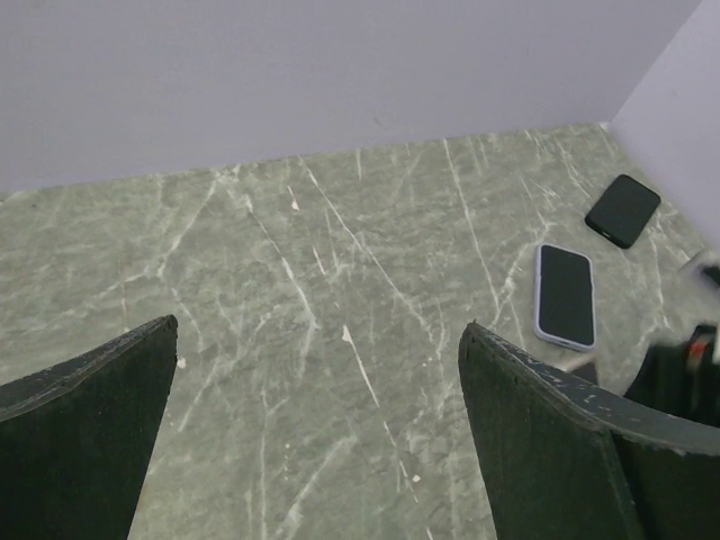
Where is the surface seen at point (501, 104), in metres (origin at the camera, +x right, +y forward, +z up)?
(0.219, 0.767, 0.258)

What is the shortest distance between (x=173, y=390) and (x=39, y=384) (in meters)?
0.407

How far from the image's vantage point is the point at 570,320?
60.6cm

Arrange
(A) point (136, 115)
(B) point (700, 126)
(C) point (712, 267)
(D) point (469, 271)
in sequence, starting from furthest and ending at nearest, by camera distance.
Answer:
(B) point (700, 126) → (D) point (469, 271) → (A) point (136, 115) → (C) point (712, 267)

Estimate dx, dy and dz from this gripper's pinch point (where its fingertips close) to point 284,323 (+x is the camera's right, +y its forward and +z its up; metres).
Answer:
(-0.071, 0.384, -0.041)

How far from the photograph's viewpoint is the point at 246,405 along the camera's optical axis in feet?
1.554

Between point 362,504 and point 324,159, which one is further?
point 324,159

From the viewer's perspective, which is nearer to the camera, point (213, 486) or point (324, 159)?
point (213, 486)

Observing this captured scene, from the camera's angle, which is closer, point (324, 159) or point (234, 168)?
point (234, 168)

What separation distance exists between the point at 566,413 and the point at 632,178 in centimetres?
86.9

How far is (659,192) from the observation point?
82.2cm

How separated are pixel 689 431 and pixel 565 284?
23.83 inches

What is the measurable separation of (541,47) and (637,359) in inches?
17.52

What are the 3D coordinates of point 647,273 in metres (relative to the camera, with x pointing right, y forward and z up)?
(0.403, 0.699, -0.006)

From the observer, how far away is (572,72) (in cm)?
76.9

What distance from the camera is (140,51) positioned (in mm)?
492

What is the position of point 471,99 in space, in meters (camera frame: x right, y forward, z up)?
(0.167, 0.736, 0.255)

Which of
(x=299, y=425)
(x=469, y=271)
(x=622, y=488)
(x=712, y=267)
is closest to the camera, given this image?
(x=622, y=488)

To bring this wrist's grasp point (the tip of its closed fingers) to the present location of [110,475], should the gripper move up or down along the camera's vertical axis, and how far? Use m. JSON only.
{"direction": "down", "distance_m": 0.027}

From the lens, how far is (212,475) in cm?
43.1

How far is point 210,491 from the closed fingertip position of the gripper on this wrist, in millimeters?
349

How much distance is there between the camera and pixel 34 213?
1.789 feet

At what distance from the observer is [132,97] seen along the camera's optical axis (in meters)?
0.528

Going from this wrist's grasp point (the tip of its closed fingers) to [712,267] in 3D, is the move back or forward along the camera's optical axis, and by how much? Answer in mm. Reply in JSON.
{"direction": "forward", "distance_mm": 184}

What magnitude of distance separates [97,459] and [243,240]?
19.75 inches

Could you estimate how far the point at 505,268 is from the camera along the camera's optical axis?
648mm

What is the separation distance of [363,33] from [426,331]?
0.360 metres
